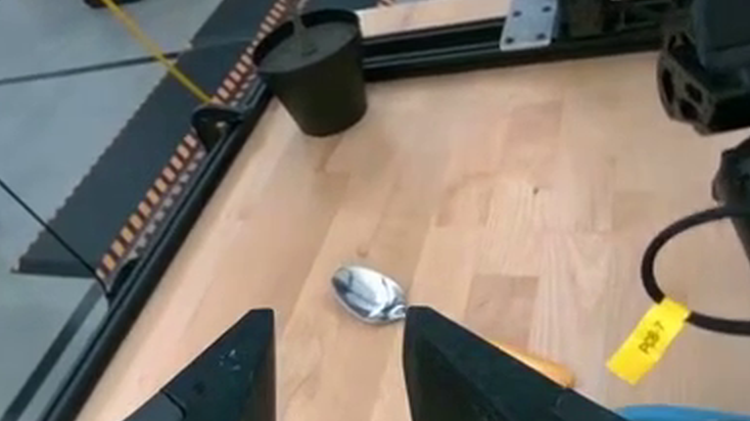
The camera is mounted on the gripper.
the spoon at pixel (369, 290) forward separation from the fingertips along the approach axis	34.7 centimeters.
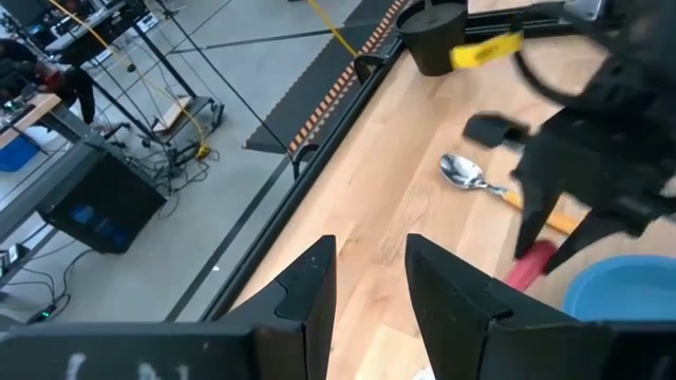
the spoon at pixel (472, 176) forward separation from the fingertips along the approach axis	31.4 centimeters.
